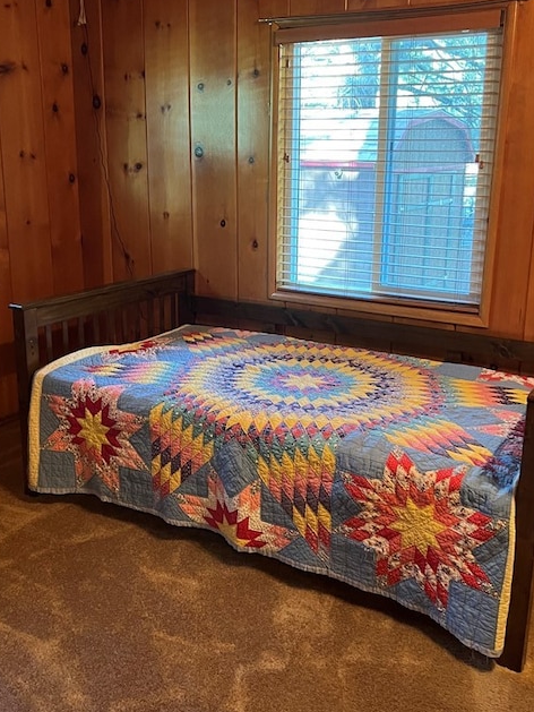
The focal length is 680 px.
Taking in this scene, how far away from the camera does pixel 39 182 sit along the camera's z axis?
10.7 feet

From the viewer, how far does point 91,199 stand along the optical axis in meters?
3.40

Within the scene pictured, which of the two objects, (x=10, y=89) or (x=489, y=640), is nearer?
(x=489, y=640)

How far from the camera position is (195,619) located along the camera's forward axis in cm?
192

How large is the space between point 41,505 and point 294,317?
4.17 feet

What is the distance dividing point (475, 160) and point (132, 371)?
1.48 m

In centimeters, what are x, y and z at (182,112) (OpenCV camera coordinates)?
(-38, -111, 304)

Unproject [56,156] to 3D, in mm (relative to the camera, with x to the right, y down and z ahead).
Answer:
(-1037, -980, 3299)

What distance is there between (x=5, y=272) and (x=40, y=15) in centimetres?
120

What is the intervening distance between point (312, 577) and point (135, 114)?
223cm

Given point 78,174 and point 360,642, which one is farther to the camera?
point 78,174

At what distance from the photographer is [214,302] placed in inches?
125

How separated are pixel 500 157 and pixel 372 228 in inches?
22.0

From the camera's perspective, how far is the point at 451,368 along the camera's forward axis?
99.4 inches

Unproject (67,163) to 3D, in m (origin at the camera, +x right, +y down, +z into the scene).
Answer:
(-1.00, -0.96, 3.36)

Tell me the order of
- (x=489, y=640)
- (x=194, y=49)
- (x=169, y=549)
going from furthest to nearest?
(x=194, y=49)
(x=169, y=549)
(x=489, y=640)

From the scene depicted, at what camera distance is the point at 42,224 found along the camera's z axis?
3310mm

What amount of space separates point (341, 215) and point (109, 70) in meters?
1.37

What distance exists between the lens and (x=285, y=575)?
2.11 metres

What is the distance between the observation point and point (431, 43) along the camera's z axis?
243cm

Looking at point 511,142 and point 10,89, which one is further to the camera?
point 10,89

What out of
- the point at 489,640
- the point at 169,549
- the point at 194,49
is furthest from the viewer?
the point at 194,49

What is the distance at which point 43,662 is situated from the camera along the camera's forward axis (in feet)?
5.77
